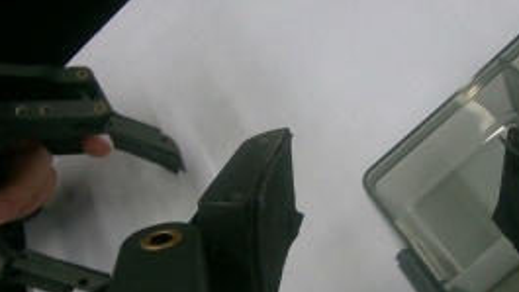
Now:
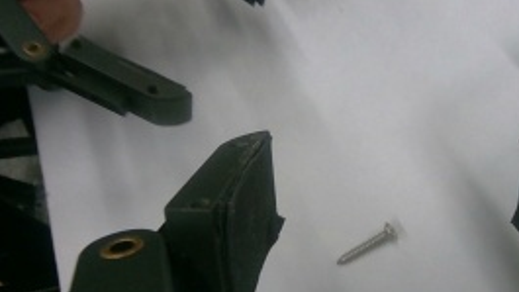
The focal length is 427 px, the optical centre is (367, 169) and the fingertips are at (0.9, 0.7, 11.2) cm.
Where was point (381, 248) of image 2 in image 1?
out of view
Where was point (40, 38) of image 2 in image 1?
out of view
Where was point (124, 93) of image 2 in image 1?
[62, 285]
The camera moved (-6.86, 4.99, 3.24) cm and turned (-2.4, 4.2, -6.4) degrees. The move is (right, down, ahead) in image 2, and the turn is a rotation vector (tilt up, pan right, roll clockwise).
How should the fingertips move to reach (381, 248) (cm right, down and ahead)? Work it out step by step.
In image 1: out of view, so can't triangulate
Depth by eye: about 15.4 cm
Right of the camera = (x - centre x) * depth / focal length = (381 - 367) * 15.4 / 427 = 0.5 cm
Down from the camera = (y - centre y) * depth / focal length = (248 - 169) * 15.4 / 427 = 2.8 cm
From the fingertips = (right, down, depth) - fingertips = (0.5, 2.8, 15.4) - (0.9, 0.7, 11.2) = (-0.4, 2.1, 4.2) cm
If I closed now, would that point be between the fingertips? no
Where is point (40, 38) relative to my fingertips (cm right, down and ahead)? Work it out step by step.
In image 1: out of view, so can't triangulate
Depth by eye: about 13.5 cm
Right of the camera: about -10.5 cm
Down from the camera: about -4.2 cm
From the fingertips = (right, down, depth) - fingertips = (-10.5, -4.2, 13.5) - (0.9, 0.7, 11.2) = (-11.4, -4.9, 2.3) cm
If I closed now, would that point be between the fingertips? no
